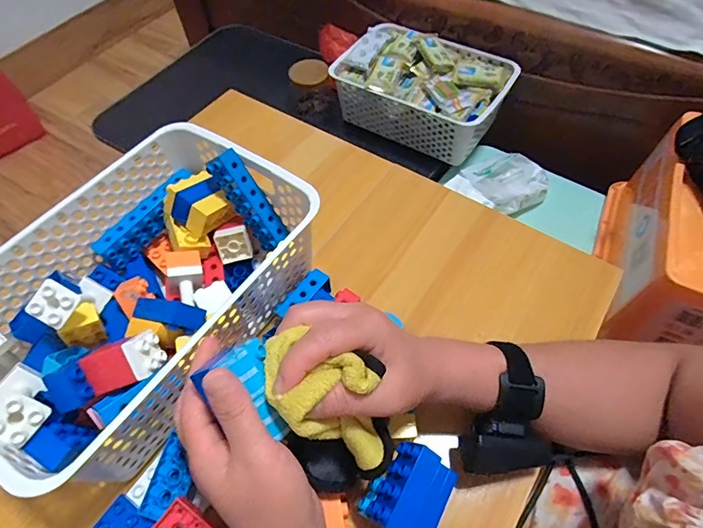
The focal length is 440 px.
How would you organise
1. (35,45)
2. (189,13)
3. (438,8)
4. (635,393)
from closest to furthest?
1. (635,393)
2. (438,8)
3. (189,13)
4. (35,45)

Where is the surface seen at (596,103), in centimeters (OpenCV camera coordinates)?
(46.6, -30.6, 83.4)

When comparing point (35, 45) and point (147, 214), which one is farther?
point (35, 45)

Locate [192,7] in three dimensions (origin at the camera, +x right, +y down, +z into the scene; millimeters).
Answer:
(-443, -713, 1214)

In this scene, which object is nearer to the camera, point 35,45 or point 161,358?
point 161,358

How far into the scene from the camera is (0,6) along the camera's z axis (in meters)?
1.933

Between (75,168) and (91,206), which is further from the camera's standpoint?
(75,168)

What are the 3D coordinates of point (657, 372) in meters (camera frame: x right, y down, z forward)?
(0.250, 0.089, 0.357)

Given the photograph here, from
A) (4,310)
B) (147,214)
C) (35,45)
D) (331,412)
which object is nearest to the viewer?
(331,412)

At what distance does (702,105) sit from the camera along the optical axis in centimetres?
75.7

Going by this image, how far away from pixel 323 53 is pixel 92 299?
0.830m

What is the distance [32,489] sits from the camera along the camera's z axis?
10.90 inches

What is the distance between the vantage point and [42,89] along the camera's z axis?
1591 millimetres

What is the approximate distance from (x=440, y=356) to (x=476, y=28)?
0.759 m

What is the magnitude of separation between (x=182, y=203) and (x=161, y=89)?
26.22 inches

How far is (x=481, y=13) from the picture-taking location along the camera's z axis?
0.832 m

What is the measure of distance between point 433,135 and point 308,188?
46.9 centimetres

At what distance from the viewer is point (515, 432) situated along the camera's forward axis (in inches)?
13.77

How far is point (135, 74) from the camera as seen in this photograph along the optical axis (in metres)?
1.614

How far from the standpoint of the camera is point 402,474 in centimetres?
32.2

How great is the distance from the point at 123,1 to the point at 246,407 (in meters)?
1.946

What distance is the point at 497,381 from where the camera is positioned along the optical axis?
13.34 inches

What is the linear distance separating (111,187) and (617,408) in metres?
0.499
